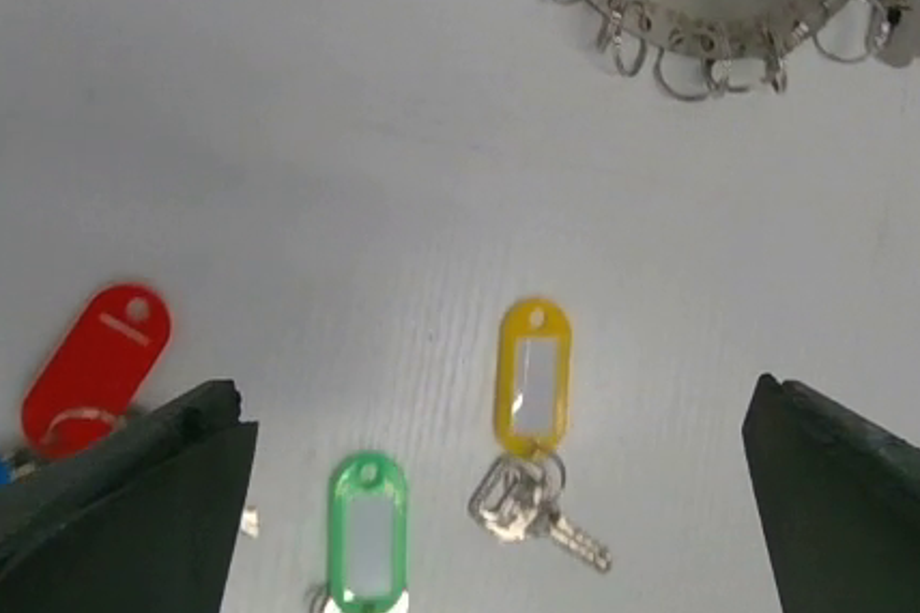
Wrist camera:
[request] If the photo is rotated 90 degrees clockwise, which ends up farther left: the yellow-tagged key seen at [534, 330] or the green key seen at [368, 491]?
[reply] The green key.
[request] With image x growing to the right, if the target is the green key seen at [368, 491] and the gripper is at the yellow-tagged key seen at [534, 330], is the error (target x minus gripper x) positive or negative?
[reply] Negative.
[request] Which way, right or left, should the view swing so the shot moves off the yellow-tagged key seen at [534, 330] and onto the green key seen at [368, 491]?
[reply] Left.
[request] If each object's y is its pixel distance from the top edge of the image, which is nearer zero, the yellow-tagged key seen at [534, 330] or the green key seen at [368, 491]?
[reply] The yellow-tagged key.
